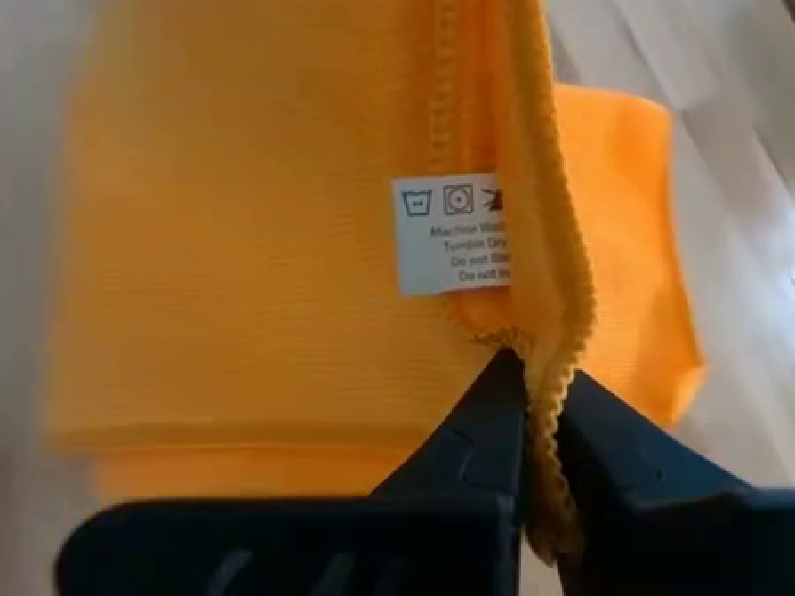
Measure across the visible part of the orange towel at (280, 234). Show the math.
True span ≈ 22.7 cm
Endpoints: (62, 219), (674, 262)
Span in pixels = √((674 − 62)² + (262 − 219)²) = 614 px
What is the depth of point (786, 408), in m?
0.261
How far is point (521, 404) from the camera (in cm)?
8.2
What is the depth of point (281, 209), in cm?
18.4
